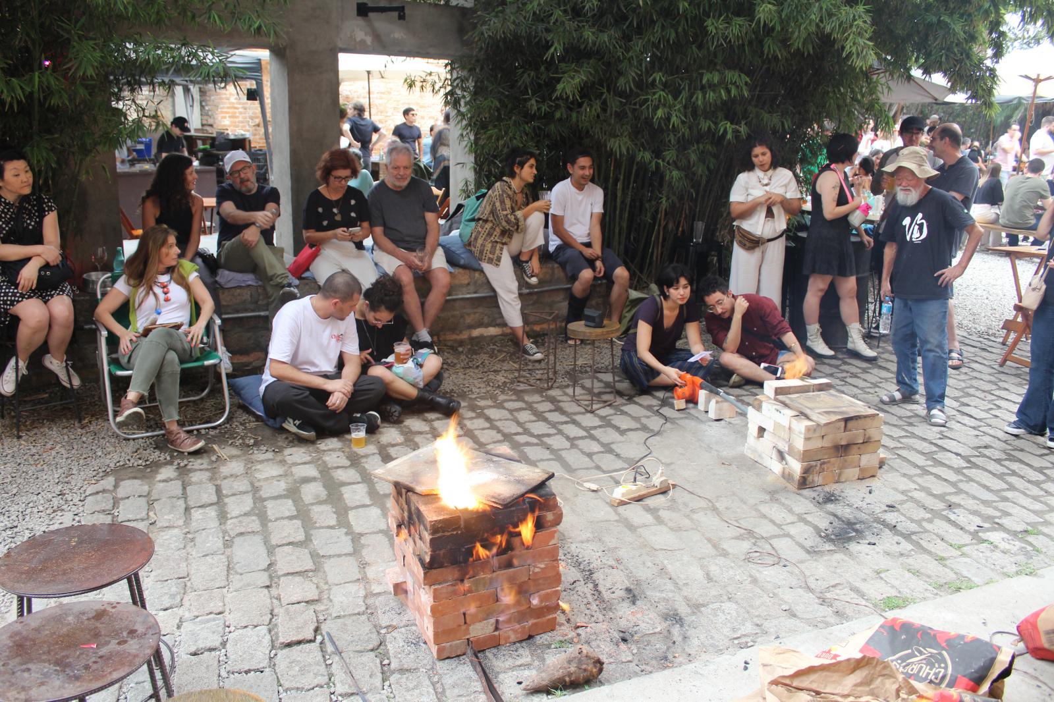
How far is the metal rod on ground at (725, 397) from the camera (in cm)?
581.2
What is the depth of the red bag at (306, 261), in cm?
645.7
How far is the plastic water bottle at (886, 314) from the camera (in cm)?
829.7
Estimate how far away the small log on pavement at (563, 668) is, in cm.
307.6
